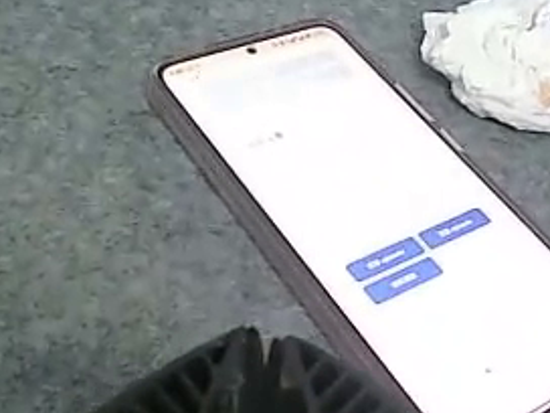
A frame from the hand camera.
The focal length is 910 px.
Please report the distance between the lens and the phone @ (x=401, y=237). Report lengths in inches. approx. 10.0 inches
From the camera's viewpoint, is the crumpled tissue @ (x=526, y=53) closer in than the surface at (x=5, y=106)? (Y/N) N
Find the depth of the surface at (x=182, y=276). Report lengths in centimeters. approx. 24.3 centimeters
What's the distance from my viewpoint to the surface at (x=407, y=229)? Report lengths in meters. approx. 0.258 meters
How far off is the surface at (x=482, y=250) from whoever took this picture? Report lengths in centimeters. approx. 25.6 centimeters
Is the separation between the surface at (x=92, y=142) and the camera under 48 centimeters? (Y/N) Y
